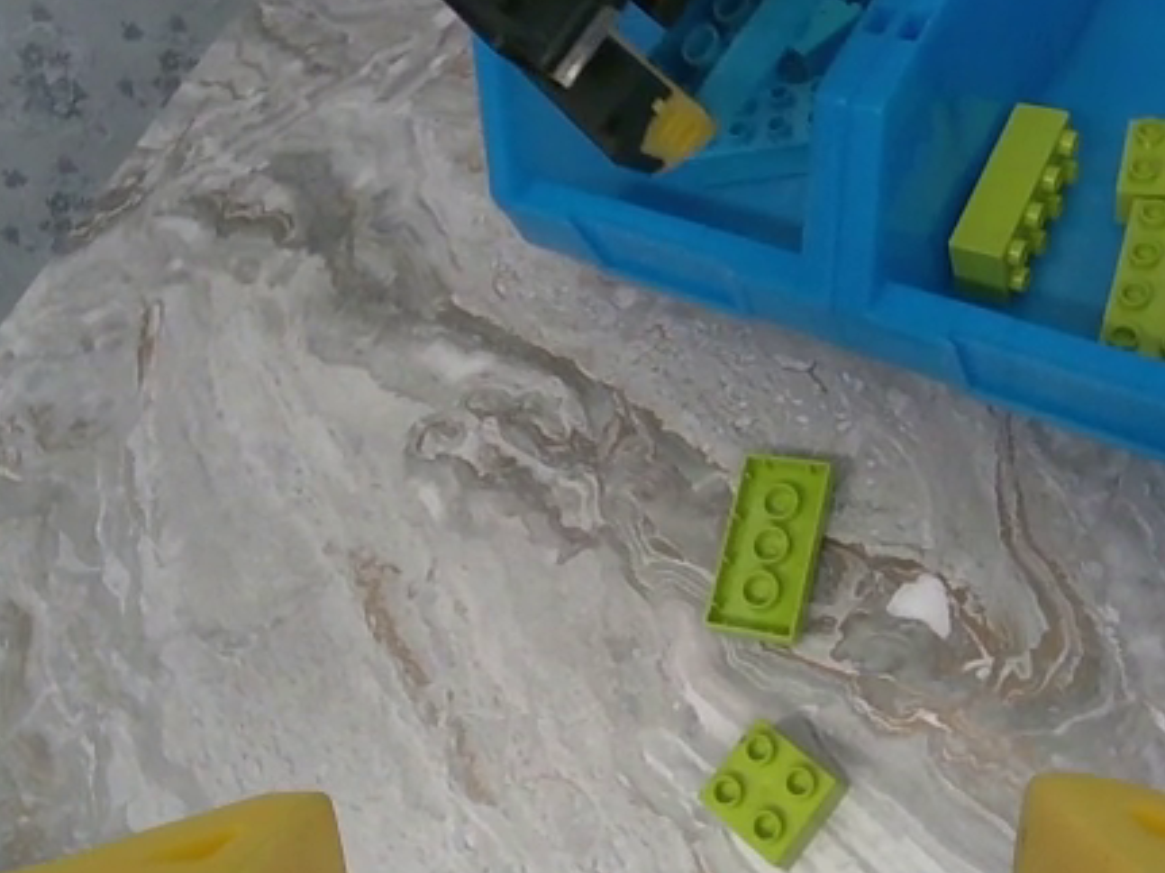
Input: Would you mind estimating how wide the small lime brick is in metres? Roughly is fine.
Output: It's about 0.03 m across.
